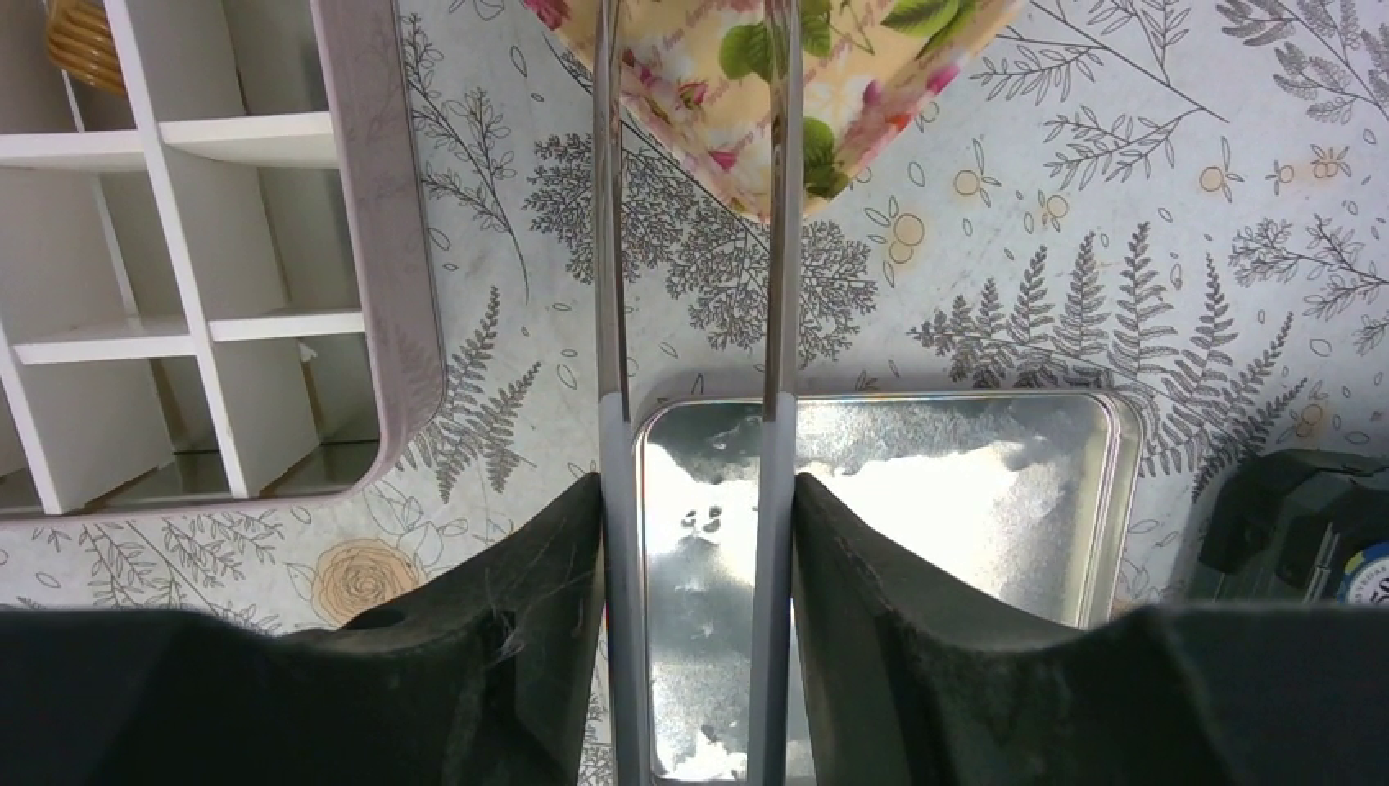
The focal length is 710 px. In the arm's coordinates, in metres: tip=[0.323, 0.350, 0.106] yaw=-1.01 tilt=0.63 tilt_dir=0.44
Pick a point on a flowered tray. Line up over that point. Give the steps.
Flowered tray: pixel (890, 48)
Where the gripper would land: (674, 382)
Offset right in the picture ≈ 0.068 m
Offset up in the picture ≈ 0.106 m
Picture right, in the arm's axes = (cos(yaw), sin(yaw)) = (cos(-1.01), sin(-1.01)) = (0.532, -0.847)
Picture up, in the arm's axes = (-sin(yaw), cos(yaw)) = (0.847, 0.532)
Move = offset right * picture right + offset up * picture up = 0.068 * (0.532, -0.847) + 0.106 * (0.847, 0.532) = (0.126, -0.001) m
Goal = tip + move = (0.323, 0.350) + (0.126, -0.001) = (0.449, 0.349) m
Distance to move = sqrt(0.126^2 + (-0.001)^2) = 0.126 m
Lined up already (within 0.02 m)? 0.126 >= 0.02, so no
